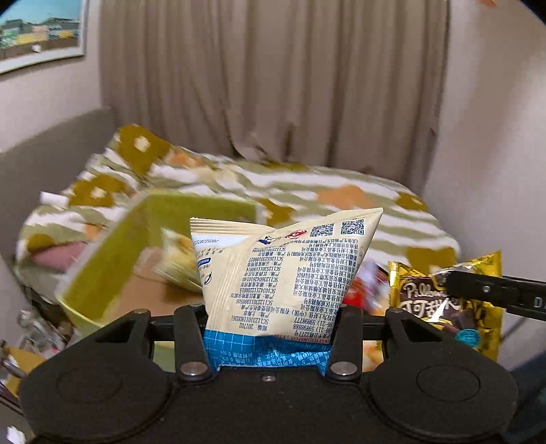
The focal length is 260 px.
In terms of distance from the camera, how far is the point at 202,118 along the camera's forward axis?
139.8 centimetres

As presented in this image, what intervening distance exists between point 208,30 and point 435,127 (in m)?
1.413

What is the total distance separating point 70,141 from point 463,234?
207.9 cm

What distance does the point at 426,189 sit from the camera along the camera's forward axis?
136.0 cm

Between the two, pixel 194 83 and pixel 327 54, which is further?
pixel 194 83

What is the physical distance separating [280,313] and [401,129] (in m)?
1.562

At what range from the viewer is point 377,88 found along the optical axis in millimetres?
1157

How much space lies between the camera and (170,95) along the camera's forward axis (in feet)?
4.274

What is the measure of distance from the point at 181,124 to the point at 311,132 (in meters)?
0.807

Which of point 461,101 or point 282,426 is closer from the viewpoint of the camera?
point 282,426

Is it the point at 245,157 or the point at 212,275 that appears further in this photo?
the point at 245,157

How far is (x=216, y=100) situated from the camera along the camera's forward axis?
1304 millimetres

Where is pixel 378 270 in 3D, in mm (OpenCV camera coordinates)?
(189, 57, 408)

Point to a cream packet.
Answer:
[287, 273]

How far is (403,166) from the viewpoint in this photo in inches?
55.40

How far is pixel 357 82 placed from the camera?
1.180m

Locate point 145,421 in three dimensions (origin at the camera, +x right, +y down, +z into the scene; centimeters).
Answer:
(-2.6, 3.9, 3.8)

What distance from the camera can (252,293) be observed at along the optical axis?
4.18 inches

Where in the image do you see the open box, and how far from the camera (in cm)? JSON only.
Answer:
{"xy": [102, 270], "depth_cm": 34.6}
